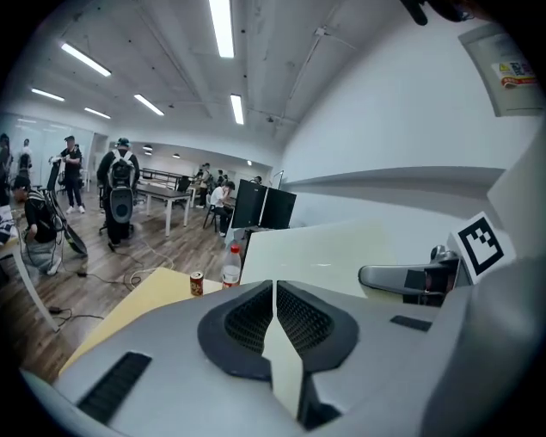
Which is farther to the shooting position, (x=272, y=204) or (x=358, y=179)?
(x=272, y=204)

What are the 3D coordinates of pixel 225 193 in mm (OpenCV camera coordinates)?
(-1043, -560, 2738)

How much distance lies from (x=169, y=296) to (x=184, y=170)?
18.128 ft

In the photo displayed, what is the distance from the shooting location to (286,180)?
2.772 m

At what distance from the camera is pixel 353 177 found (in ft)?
3.051

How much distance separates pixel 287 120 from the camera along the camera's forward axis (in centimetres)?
272.6

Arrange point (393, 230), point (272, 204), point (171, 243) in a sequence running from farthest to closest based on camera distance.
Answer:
point (171, 243)
point (272, 204)
point (393, 230)

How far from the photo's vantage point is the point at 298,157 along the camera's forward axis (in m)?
2.258

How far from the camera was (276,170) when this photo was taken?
4.332 metres

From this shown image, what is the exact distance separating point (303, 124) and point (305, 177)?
1.649 m

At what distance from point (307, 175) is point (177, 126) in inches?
198.40

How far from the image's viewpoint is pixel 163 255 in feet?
4.842

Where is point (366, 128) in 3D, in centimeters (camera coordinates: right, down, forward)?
(68.6, -65.7, 71.1)

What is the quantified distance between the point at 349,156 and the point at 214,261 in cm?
208.1

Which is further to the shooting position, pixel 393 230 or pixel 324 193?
pixel 324 193

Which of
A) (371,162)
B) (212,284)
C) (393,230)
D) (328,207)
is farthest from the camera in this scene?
(328,207)

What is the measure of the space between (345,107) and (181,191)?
4.213 metres

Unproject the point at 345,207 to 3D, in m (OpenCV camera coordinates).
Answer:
(0.636, -0.094, 1.056)

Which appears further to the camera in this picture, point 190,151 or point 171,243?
point 190,151

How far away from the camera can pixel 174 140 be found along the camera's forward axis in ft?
11.676

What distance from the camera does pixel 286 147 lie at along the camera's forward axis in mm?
3671

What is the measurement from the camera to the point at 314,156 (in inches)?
62.19

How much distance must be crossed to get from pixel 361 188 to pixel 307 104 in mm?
2382
